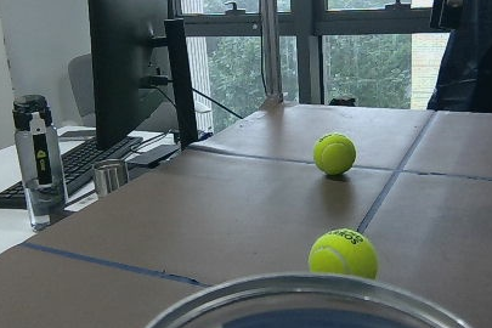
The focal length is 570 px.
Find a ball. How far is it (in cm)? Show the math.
Position in the image: (341, 250)
Endpoints: (311, 247), (376, 255)
Apparent size = √((376 - 311)² + (255 - 247)²) = 65 px
Physical size ≈ 6.3 cm
Depth = focal length · physical size / apparent size = 570 · 6.3 / 65 = 55.2 cm
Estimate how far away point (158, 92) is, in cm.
126.7
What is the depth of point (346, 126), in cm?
116.4
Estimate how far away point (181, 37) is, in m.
1.189
